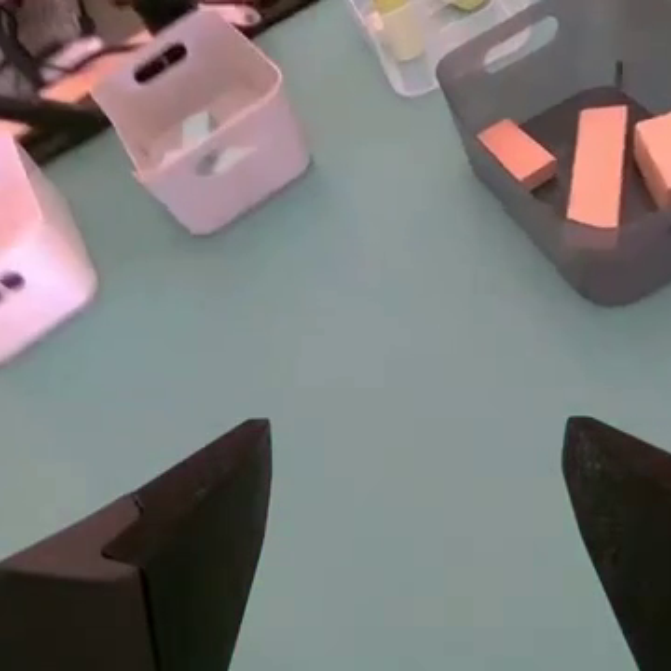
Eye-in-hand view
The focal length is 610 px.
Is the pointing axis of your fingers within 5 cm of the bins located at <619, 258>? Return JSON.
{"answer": false}
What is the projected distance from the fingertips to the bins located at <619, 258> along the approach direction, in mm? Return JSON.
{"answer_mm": 202}
